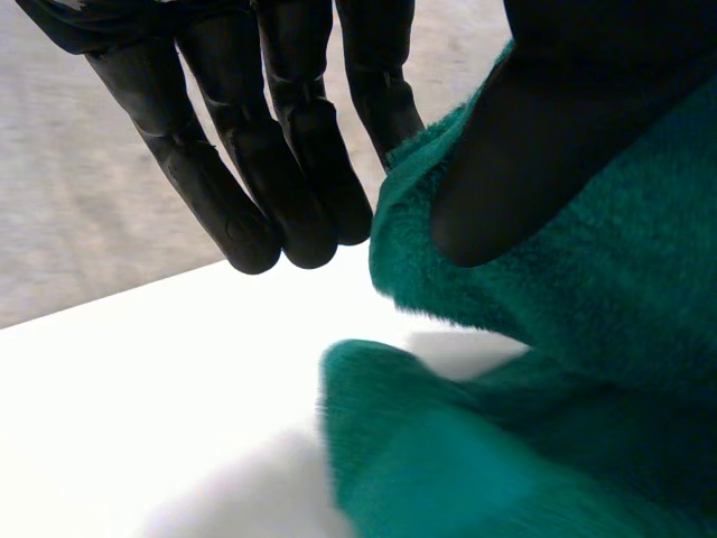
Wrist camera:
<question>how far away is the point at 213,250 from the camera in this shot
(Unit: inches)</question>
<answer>23.9 in</answer>
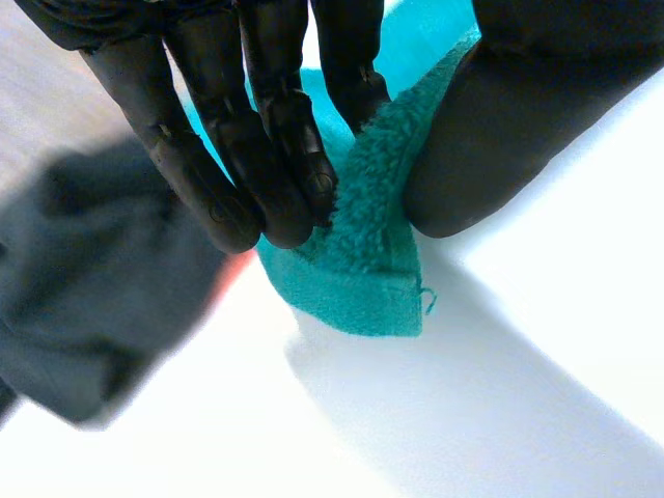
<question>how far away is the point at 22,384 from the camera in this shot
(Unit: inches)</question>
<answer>8.9 in</answer>
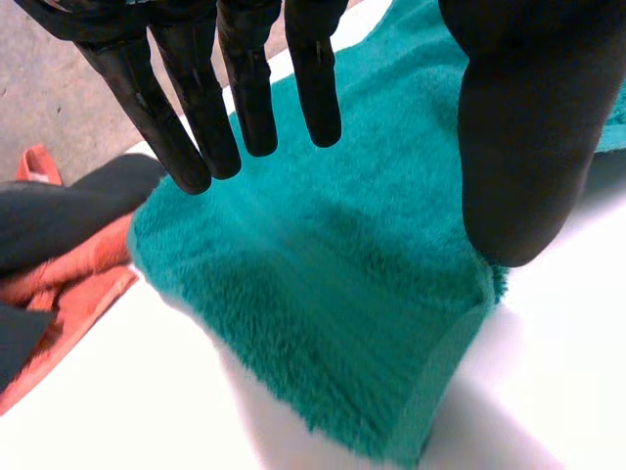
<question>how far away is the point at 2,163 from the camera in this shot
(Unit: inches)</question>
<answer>22.1 in</answer>
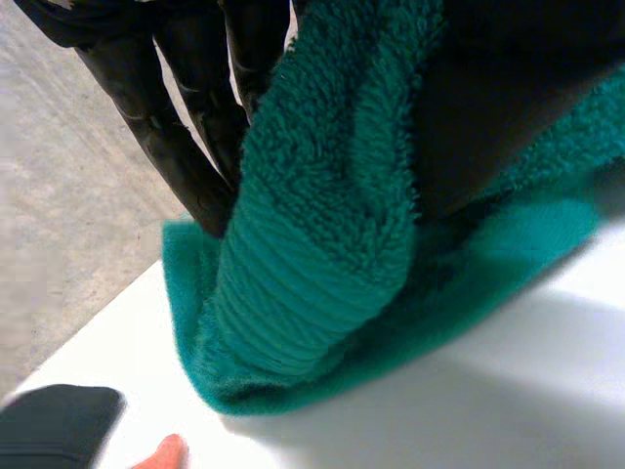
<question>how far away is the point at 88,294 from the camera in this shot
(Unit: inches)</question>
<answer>17.9 in</answer>
